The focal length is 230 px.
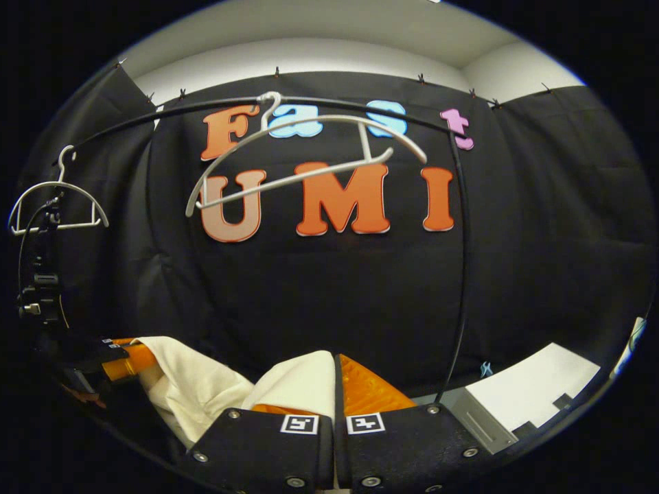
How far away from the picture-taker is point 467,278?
1.456 feet

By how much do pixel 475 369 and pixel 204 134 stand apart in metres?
2.08

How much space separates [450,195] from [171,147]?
1.33 metres

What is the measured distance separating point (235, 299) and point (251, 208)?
0.44 meters

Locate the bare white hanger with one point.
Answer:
[298, 165]

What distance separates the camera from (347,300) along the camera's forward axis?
2.898ft

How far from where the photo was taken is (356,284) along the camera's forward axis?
87.9 centimetres

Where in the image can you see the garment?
(195, 387)

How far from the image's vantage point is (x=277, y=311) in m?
0.88

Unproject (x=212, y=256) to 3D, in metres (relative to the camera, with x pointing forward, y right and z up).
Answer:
(0.839, -0.499, -0.046)

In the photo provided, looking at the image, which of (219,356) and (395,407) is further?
(219,356)

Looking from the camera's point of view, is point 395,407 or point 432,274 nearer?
point 395,407

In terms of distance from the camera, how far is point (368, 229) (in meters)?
0.87

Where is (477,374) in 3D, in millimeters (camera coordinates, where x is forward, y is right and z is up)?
(934, 960, -920)

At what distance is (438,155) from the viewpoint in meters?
0.86

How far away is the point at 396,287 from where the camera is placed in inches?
34.82

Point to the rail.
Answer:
(175, 106)

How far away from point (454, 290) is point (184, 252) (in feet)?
4.11

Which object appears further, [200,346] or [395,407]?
[200,346]

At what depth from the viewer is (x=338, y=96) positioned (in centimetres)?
81.8
